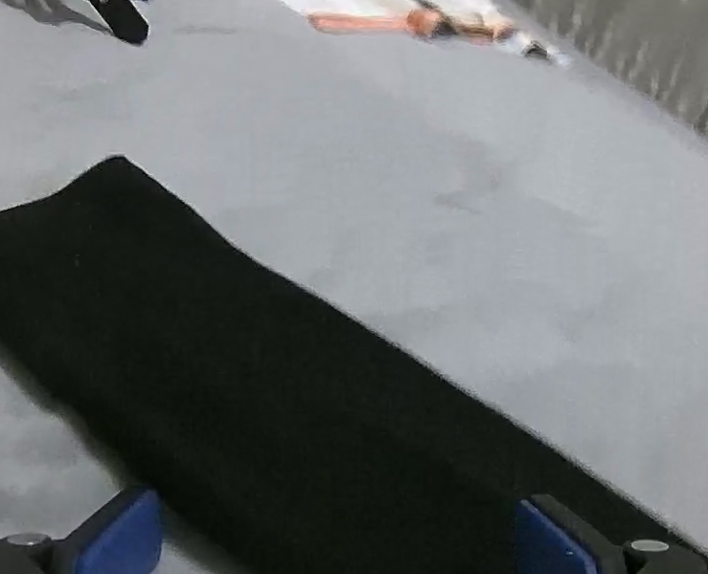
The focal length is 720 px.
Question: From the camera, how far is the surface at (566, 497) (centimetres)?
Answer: 19.2 cm

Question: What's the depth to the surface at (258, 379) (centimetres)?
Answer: 18.0 cm

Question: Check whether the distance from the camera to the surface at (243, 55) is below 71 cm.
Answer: yes

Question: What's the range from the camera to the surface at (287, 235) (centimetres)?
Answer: 26.9 cm

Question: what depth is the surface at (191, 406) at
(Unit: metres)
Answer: 0.163 m

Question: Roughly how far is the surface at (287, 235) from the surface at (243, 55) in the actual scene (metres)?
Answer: 0.212 m

